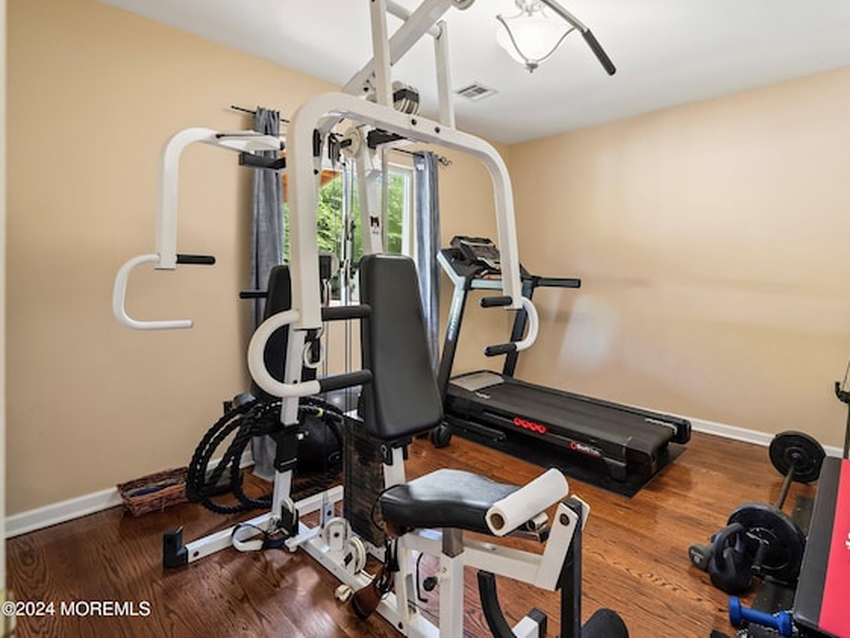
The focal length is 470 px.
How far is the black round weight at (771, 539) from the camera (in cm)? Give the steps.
Opposite edges: (773, 506), (773, 581)
Real size ≈ 28.7 cm
Size in pixels = 581 − 506 = 75 px
Distance = focal length × real size / size in pixels = 470 × 28.7 / 75 = 179.9 cm
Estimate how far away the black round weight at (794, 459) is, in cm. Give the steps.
Opposite edges: (768, 455), (826, 455)
Real size ≈ 32.8 cm
Size in pixels = 826 − 768 = 58 px
Distance = focal length × real size / size in pixels = 470 × 32.8 / 58 = 265.8 cm
